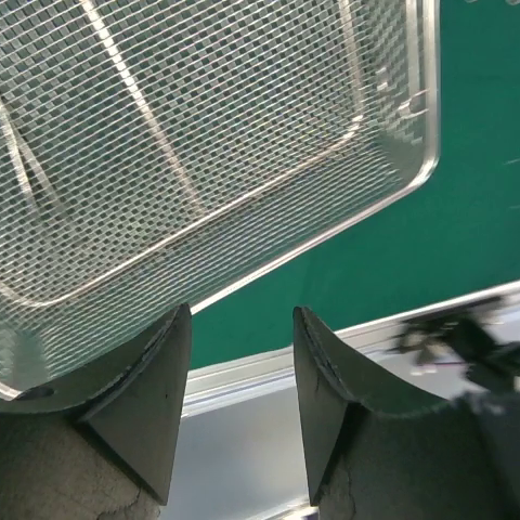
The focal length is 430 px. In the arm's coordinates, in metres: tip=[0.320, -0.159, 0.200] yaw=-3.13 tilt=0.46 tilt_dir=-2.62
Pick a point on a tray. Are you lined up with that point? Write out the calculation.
Tray: at (432, 108)
Going straight down, the gripper lands at: (146, 132)
Gap right in the image ≈ 0.180 m
Gap up in the image ≈ 0.012 m
Image right, in the arm's axes = (cos(yaw), sin(yaw)) = (cos(-3.13), sin(-3.13)) = (-1.000, -0.012)
Image up, in the arm's axes = (-sin(yaw), cos(yaw)) = (0.012, -1.000)
Move = gap right × image right + gap up × image up = 0.180 × (-1.000, -0.012) + 0.012 × (0.012, -1.000) = (-0.180, -0.014) m
New position = tip + move = (0.320, -0.159) + (-0.180, -0.014) = (0.140, -0.173) m
Distance to move = √((-0.180)² + (-0.014)²) = 0.181 m
Lined up (within 0.02 m)? 0.181 ≥ 0.02, so no
